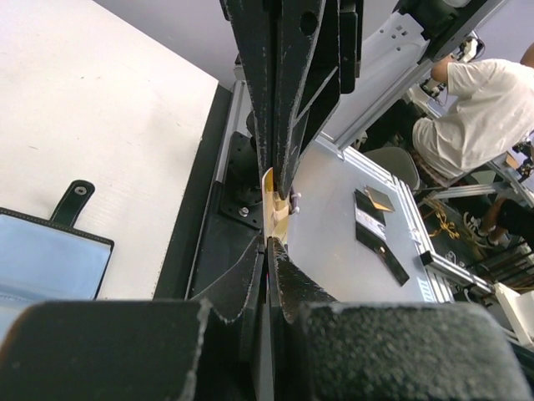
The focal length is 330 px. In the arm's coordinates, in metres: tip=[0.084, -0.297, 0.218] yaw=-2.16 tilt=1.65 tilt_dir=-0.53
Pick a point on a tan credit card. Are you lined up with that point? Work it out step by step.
Tan credit card: pixel (275, 208)
Where the gripper would land, going straight down: (121, 370)
Error right in the picture: about 0.002 m
Error up in the picture: about 0.021 m
Picture right, in the arm's axes = (cos(yaw), sin(yaw)) = (cos(-2.16), sin(-2.16)) = (-0.556, -0.831)
Picture up, in the arm's axes = (-sin(yaw), cos(yaw)) = (0.831, -0.556)
Move = error right * picture right + error up * picture up = 0.002 * (-0.556, -0.831) + 0.021 * (0.831, -0.556) = (0.016, -0.013) m
Goal = tip + move = (0.084, -0.297) + (0.016, -0.013) = (0.100, -0.310) m
Length of the move = sqrt(0.016^2 + (-0.013)^2) = 0.021 m
Lined up (within 0.02 m)? 0.021 >= 0.02, so no
